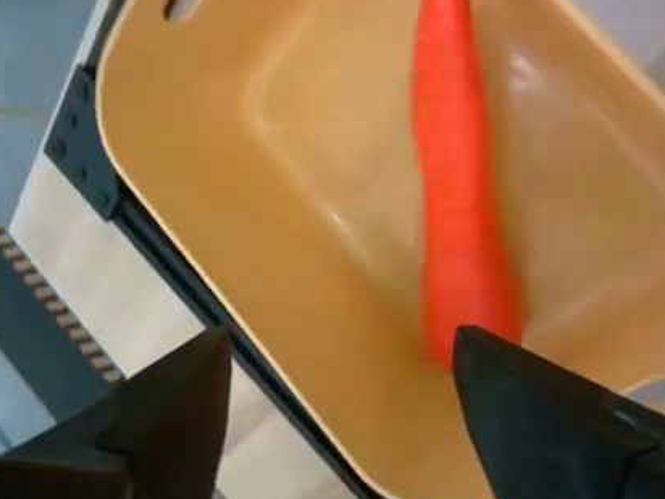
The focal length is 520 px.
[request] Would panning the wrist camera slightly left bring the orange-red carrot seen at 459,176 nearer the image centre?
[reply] No.
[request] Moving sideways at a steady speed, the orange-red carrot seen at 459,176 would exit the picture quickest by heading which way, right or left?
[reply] Right.
